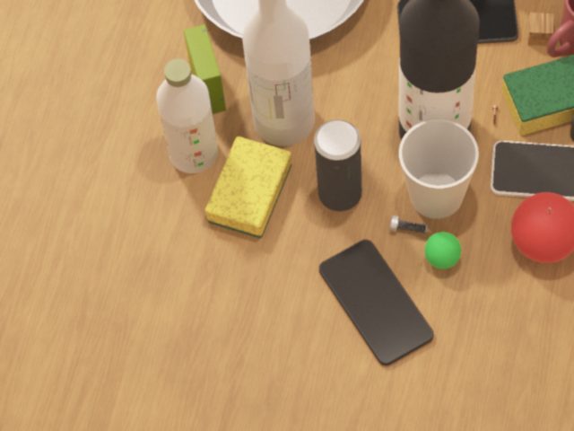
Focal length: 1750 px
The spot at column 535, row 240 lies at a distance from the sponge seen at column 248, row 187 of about 1.1 feet.
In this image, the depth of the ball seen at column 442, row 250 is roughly 6.6 feet.
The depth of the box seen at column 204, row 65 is 6.9 feet.
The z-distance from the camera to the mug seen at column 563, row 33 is 6.9 feet.
